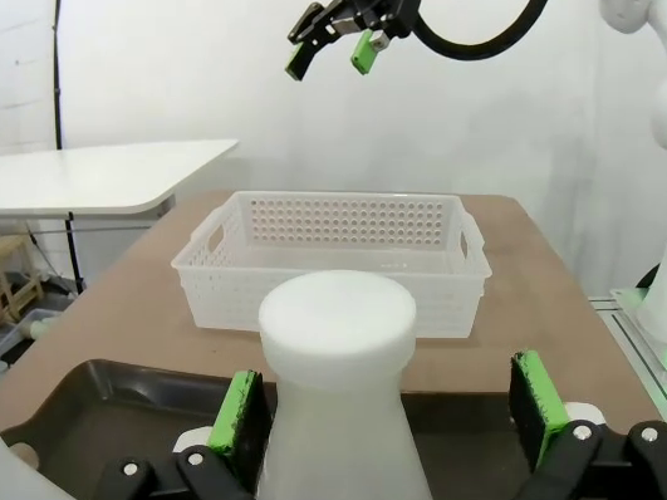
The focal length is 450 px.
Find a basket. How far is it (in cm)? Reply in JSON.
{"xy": [264, 238], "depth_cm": 58.6}
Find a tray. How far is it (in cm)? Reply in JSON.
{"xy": [111, 410], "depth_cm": 30.7}
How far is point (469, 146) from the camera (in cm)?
131.9
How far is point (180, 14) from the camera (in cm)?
124.7
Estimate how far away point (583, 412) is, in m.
0.101
